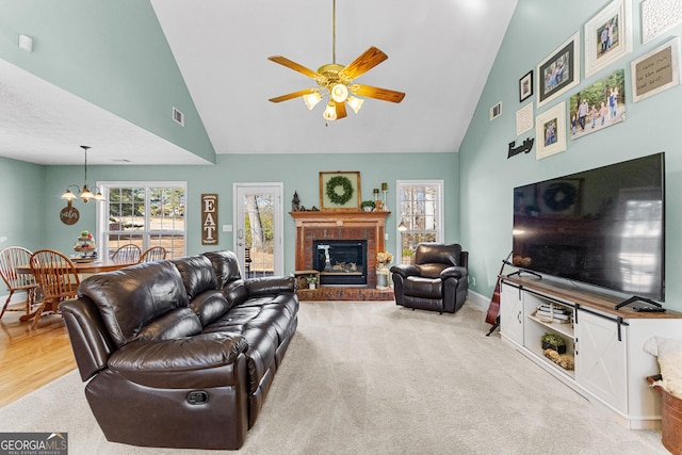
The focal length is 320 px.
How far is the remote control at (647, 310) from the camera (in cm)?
206.6
